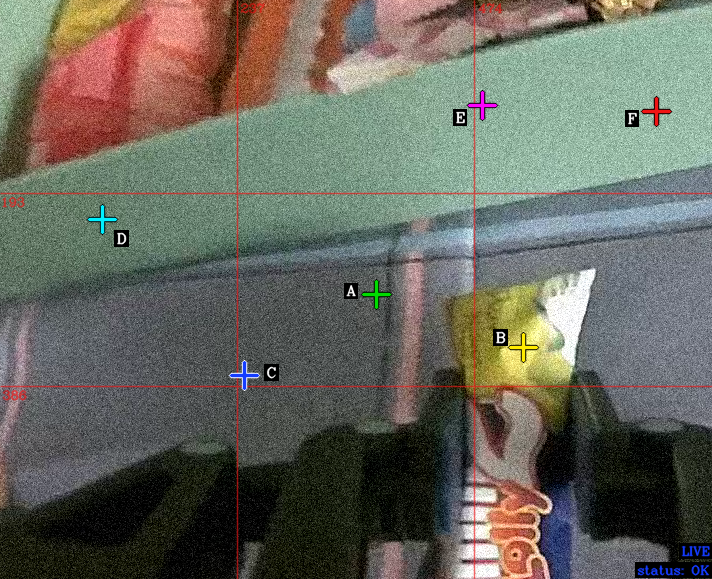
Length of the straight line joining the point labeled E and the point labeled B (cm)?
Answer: 6.7 centimeters
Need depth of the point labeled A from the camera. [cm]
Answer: 22.0 centimeters
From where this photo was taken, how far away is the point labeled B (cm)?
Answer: 13.9 centimeters
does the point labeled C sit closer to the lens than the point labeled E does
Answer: no
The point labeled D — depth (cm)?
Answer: 23.7 centimeters
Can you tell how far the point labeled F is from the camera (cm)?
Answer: 17.6 centimeters
